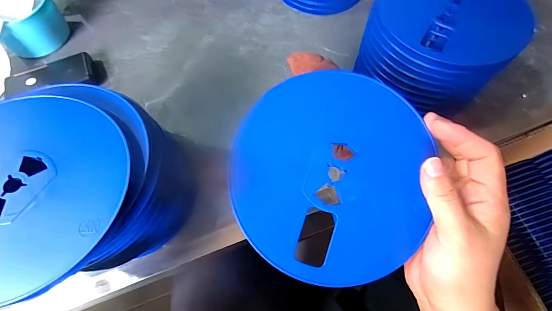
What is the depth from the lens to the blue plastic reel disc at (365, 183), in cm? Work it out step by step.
Edge pixels: (332, 69), (332, 288)
Physical size across the view: about 17.8 cm
Apparent size = 288 - 69 = 219 px
Focal length: about 290 px
Distance from the camera = focal length * physical size / apparent size = 290 * 17.8 / 219 = 23.6 cm
